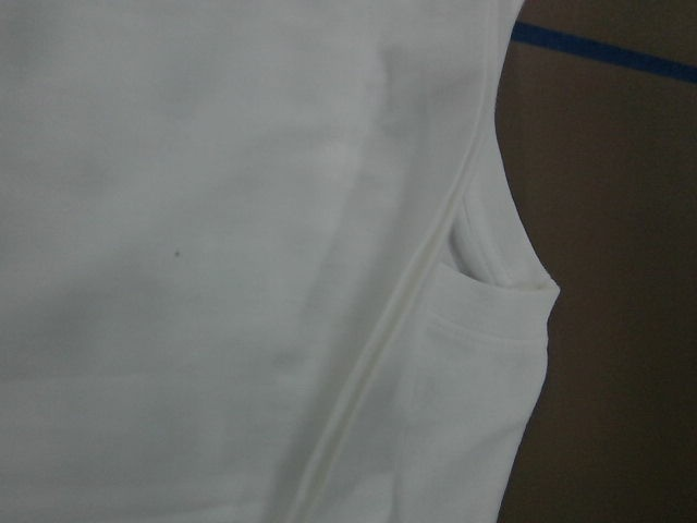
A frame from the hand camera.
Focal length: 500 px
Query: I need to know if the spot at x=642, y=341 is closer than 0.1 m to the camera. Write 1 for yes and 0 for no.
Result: 0
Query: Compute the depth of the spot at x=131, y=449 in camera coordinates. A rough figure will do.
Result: Its depth is about 0.15 m.
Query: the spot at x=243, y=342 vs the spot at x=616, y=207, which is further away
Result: The spot at x=616, y=207, it's more distant.
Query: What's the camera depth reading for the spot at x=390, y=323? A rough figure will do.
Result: Around 0.19 m.
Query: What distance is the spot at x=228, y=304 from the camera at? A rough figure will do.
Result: Somewhere near 0.17 m.
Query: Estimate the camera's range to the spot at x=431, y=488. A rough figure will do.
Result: The depth is 0.19 m.
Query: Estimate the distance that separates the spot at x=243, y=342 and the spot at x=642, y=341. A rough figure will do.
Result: Roughly 0.20 m in a straight line.
